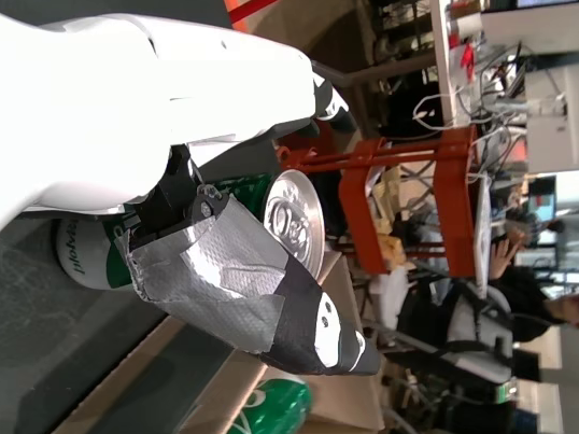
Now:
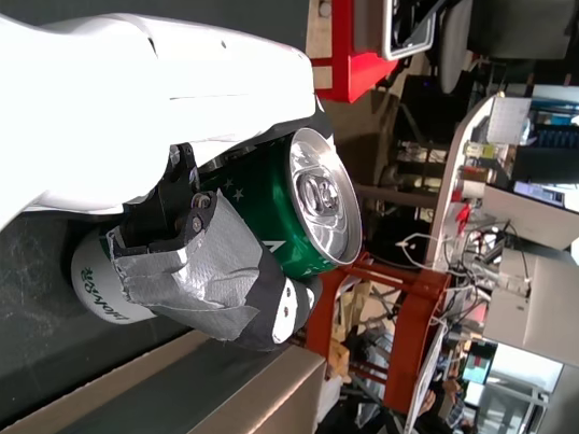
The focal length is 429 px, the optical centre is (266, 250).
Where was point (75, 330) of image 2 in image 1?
[96, 313]
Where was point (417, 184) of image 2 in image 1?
[414, 46]
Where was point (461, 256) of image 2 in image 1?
[480, 101]
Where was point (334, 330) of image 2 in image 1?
[377, 225]
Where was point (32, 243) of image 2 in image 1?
[16, 254]
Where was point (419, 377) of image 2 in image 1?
[475, 237]
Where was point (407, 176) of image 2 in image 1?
[401, 42]
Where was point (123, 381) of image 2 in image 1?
[159, 341]
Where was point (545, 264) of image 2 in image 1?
[575, 71]
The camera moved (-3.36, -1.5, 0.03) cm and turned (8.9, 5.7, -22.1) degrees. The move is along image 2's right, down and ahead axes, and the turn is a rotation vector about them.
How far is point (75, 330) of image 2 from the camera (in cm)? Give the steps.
In image 1: (96, 313)
Lens distortion: small
With the camera's turn undone = (96, 313) rotated by (-8.9, -5.7, 22.1) degrees = (15, 303)
Disparity in x = 15 - 75 = -60 px
Pixels from centre = 15 - 266 = -251 px
Depth = (focal length * move right - pixels from centre * move ahead) / disparity = (429 * (-3.36) - (-251) * 0.03) / (-60) = (-1441.44 - (-7.53)) / (-60) = -1433.91 / (-60) = 23.9 cm
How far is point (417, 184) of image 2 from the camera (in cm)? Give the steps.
In image 1: (414, 46)
Lens distortion: small
With the camera's turn undone = (414, 46) rotated by (-8.9, -5.7, 22.1) degrees = (411, 182)
Disparity in x = 411 - 417 = -6 px, too small to triangulate
Estimated depth ≈ 319.4 cm
